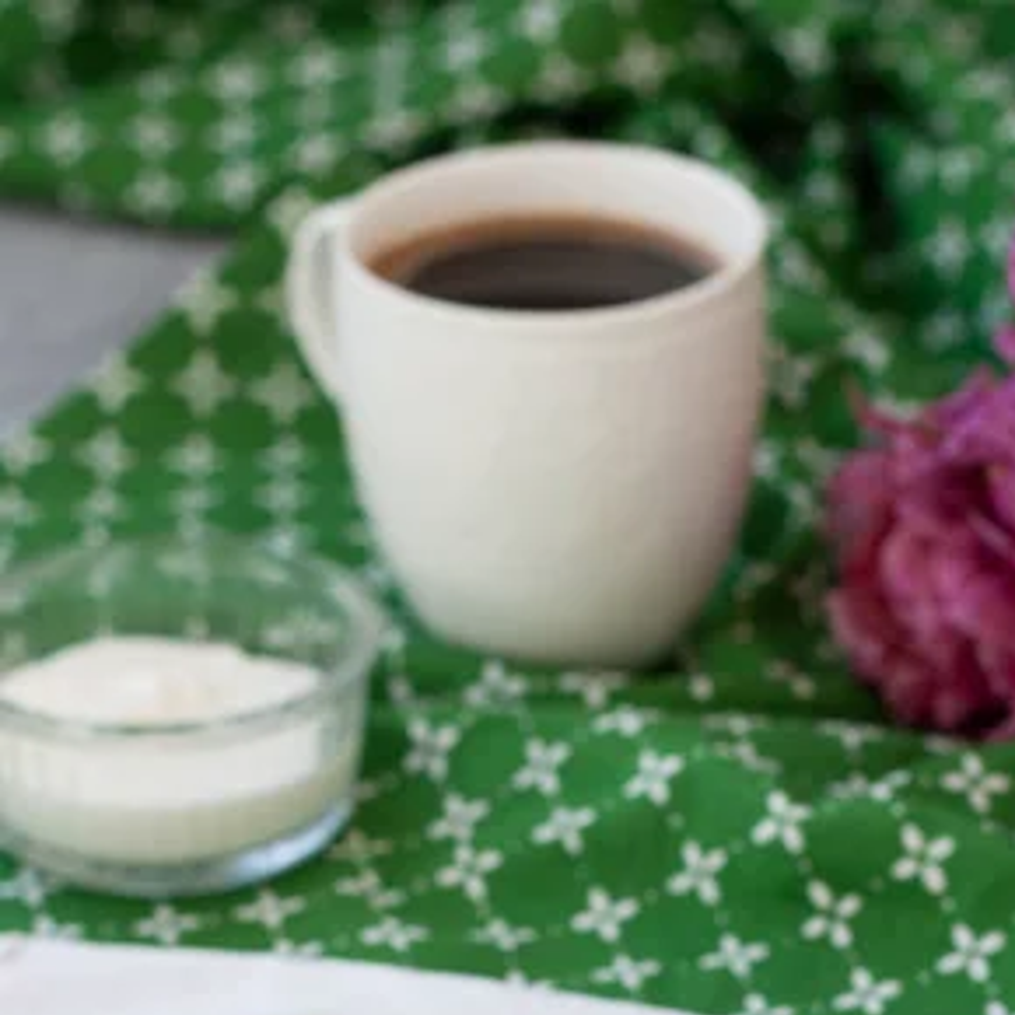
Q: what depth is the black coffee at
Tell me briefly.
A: In this image, the depth of the black coffee is roughly 976 mm.
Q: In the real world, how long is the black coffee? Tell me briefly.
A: The estimate for the length of the black coffee is 72 mm.
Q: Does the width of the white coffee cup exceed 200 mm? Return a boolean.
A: false
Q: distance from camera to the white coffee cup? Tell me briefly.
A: The range from the camera to the white coffee cup is 921 mm.
